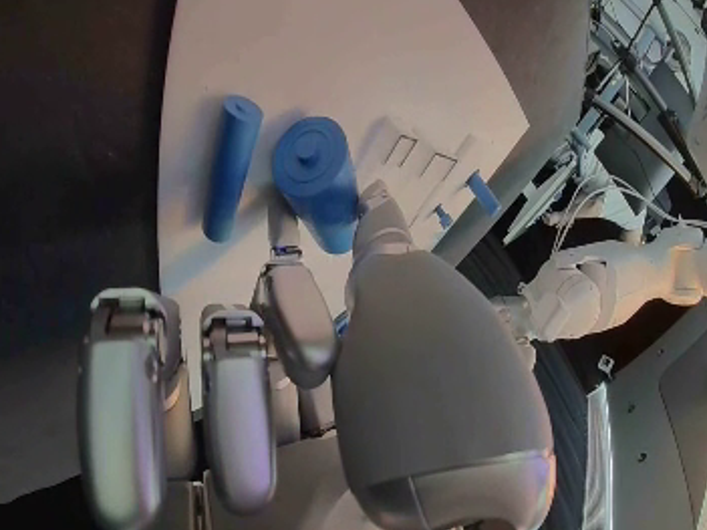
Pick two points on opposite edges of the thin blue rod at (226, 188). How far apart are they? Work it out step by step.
Actual span ≈ 4.9 cm
Edges: (216, 242), (244, 98)
Apparent span = √((244 − 216)² + (242 − 98)²) = 147 px
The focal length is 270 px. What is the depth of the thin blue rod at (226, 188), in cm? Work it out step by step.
Depth = focal length × actual span ÷ apparent span = 270 × 4.9 ÷ 147 = 9.0 cm
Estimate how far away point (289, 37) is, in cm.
8.0
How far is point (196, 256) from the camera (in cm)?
12.8
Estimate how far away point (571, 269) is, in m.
0.333
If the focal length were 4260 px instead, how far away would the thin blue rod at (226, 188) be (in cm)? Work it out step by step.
Depth = focal length × actual span ÷ apparent span = 4260 × 4.9 ÷ 147 = 142.0 cm
